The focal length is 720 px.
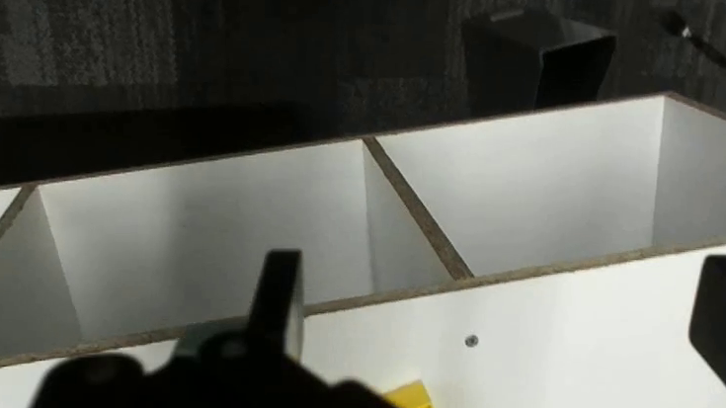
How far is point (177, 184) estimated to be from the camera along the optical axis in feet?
2.21

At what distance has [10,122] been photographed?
1197 mm

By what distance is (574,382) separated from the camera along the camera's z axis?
1.455ft

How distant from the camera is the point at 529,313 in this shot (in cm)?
42.4

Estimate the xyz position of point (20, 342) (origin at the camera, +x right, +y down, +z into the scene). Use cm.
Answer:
(-25.2, 10.2, 52.9)

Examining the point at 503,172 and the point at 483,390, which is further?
the point at 503,172

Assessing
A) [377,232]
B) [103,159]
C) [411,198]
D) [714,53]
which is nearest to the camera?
[411,198]

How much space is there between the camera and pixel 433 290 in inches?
16.36

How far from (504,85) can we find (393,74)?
0.21m

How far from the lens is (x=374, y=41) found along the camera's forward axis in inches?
52.53

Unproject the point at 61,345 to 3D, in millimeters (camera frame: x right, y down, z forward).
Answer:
(-257, 121, 615)

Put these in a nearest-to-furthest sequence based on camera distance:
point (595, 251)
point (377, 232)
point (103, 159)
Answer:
point (377, 232), point (595, 251), point (103, 159)

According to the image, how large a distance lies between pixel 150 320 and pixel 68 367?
2.051 feet

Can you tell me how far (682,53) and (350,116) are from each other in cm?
69.5

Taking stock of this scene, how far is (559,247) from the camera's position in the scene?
0.76 meters

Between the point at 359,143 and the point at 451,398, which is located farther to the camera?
the point at 359,143

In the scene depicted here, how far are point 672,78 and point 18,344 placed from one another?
4.462 ft

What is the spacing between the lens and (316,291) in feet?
2.38

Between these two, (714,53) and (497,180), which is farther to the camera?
(714,53)

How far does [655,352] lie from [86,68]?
1086mm

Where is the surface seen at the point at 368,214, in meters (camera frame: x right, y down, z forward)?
(0.006, 0.011, 0.702)

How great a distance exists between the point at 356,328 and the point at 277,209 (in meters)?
0.30

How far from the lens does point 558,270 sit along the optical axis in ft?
1.40
